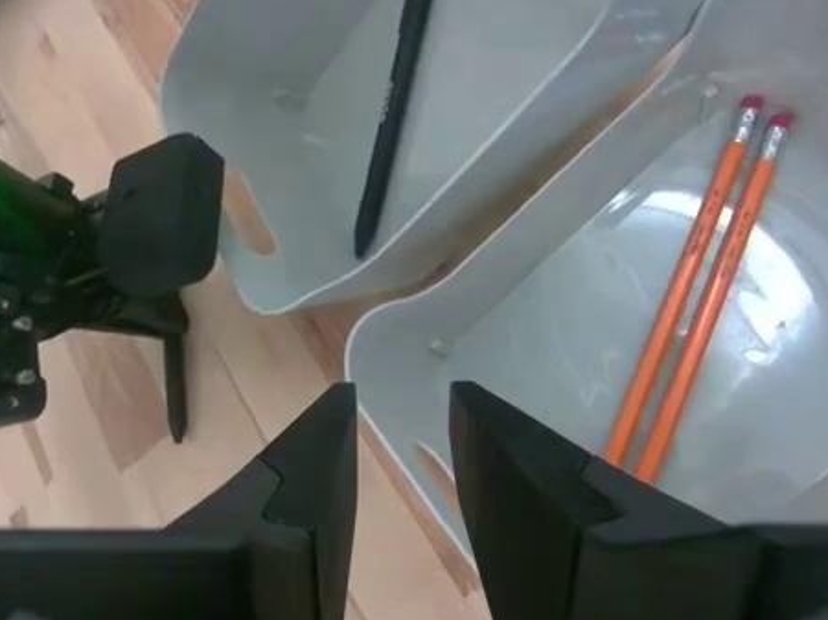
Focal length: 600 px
How far should the hand move laterally to line up with the pencil bin at pixel [551, 32]?
=> 3 inches right.
Give the along-axis distance from the fingertip plane to the black pen.
=> Approx. 9 inches.
Align with the black pen: left or right?
=> Right.
